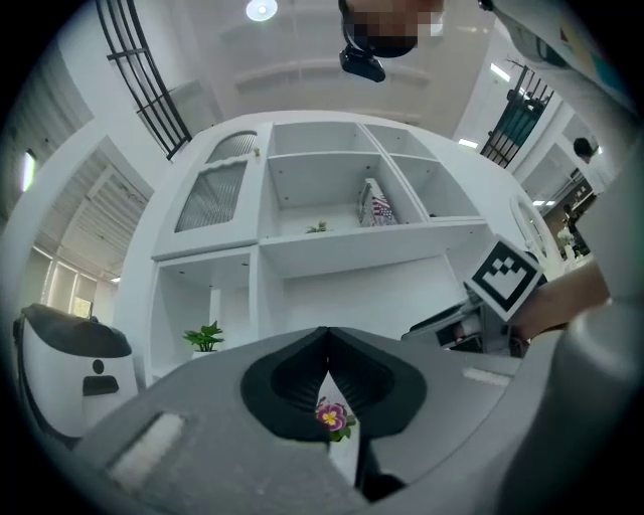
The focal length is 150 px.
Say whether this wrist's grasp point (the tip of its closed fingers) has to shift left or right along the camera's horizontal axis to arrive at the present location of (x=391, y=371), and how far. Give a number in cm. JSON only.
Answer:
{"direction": "right", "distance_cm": 2.1}

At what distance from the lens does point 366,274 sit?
1.848ft

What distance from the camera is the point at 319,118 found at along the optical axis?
46.61 inches

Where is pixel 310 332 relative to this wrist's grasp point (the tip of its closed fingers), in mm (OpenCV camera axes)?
(-18, 0, -13)

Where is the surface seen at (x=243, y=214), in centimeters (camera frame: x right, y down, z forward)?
(-17.9, -8.6, 30.5)

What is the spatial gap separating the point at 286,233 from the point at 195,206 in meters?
0.33

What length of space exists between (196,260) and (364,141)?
73.2 cm

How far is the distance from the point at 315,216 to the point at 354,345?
599mm

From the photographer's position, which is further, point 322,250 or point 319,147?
point 319,147

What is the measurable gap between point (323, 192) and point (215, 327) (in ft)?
1.88

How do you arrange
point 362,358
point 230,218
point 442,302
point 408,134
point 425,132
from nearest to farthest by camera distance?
point 362,358
point 230,218
point 442,302
point 408,134
point 425,132

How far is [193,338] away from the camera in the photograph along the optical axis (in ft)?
0.77

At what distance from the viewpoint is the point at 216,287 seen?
1.435 feet

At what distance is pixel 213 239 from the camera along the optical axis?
0.28 metres

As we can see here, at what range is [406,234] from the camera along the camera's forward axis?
34.8cm

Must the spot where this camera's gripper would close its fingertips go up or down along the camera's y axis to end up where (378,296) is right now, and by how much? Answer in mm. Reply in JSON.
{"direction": "down", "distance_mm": 102}

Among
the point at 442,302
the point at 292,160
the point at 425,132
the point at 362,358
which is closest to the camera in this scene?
the point at 362,358

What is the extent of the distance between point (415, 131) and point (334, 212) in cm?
146.0

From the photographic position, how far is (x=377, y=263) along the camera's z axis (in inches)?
20.09

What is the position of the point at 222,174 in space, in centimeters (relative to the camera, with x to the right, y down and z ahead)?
(-31.6, -24.7, 39.0)

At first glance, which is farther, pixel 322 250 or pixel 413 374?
pixel 322 250

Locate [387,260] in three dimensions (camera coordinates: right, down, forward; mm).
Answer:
(217, 21, 498)

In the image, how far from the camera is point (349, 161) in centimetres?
48.2

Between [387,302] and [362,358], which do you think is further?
[387,302]

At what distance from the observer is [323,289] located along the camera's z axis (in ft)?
1.79

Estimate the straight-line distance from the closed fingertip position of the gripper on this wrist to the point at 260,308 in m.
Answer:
0.19

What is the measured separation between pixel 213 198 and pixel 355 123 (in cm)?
70.7
